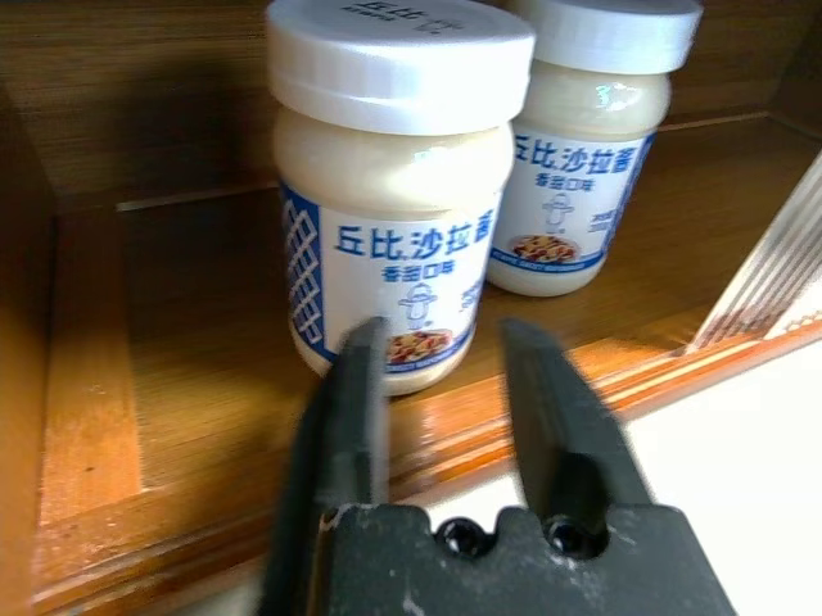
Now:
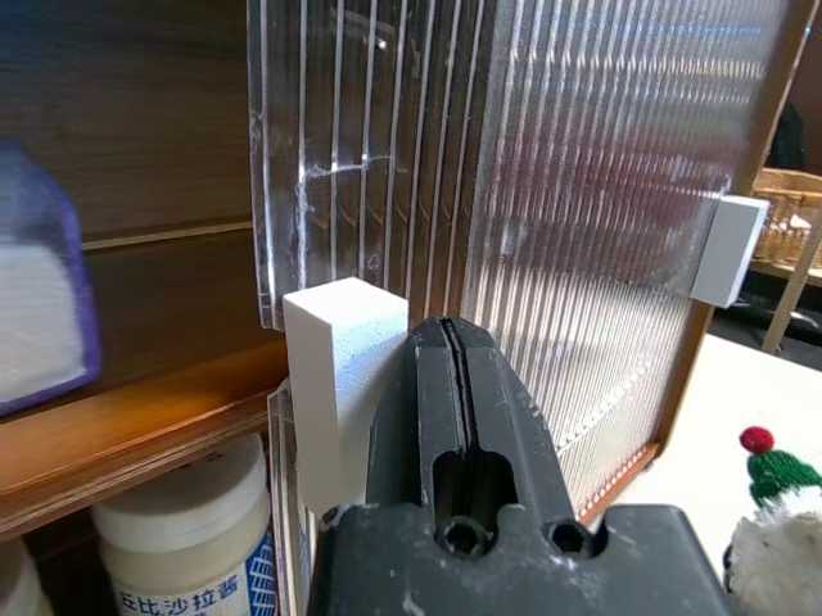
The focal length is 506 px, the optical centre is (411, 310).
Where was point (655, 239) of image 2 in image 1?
out of view
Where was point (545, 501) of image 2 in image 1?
on the gripper
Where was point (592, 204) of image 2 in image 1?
out of view
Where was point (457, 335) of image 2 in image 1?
on the gripper
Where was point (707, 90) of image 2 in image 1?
out of view
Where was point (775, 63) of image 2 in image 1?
out of view
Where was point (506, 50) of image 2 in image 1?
out of view
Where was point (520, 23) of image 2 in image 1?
out of view
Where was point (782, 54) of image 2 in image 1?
out of view
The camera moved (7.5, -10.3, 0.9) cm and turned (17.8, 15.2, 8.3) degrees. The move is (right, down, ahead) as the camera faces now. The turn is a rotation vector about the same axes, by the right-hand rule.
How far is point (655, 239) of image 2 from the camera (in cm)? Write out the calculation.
Match in image 1: out of view, so can't triangulate
Depth: about 21.8 cm
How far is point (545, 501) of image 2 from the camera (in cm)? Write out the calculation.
Match in image 1: it moves with the camera, so can't triangulate
Depth: about 6.5 cm
